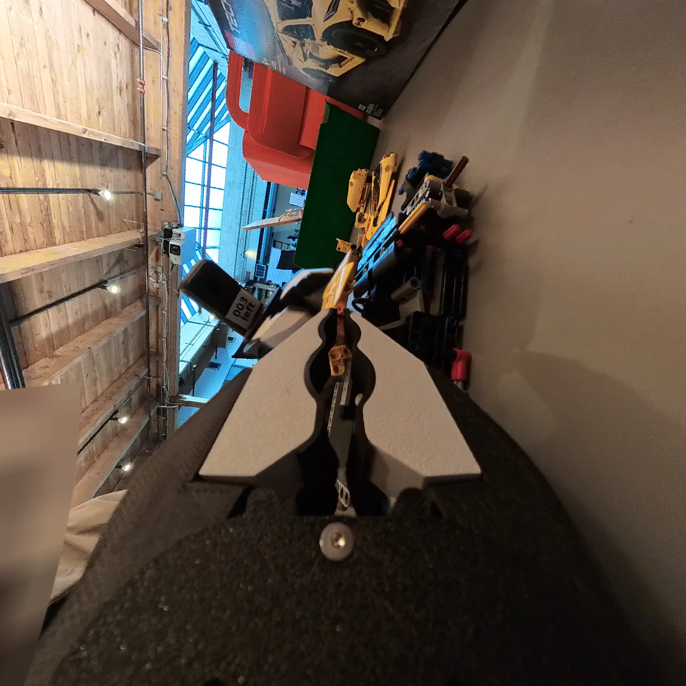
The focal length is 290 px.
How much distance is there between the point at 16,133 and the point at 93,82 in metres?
1.315

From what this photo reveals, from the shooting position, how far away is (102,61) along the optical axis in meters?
3.436

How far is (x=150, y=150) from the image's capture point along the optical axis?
13.945ft

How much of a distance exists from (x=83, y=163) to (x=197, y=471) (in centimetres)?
512.5

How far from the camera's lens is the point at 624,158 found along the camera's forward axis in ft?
0.296

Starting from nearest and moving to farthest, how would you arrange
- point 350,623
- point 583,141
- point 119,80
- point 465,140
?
point 350,623, point 583,141, point 465,140, point 119,80

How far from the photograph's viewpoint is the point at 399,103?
1.321ft

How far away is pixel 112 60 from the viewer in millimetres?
3581

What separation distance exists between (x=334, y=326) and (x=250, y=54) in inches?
21.49

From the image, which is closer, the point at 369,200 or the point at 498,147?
the point at 498,147

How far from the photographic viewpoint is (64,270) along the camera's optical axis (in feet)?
11.644

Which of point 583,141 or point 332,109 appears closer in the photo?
point 583,141

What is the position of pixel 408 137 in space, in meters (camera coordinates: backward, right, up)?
(-0.329, 0.075, 0.235)

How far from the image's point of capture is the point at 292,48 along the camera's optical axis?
15.10 inches

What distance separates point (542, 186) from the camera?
0.121m

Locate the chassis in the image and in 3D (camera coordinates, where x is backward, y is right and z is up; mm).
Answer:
(427, 278), at (-168, 49, 38)

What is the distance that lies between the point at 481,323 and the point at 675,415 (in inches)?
3.08

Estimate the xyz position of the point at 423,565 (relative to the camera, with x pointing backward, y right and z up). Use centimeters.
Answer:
(-4.7, 1.3, -3.6)
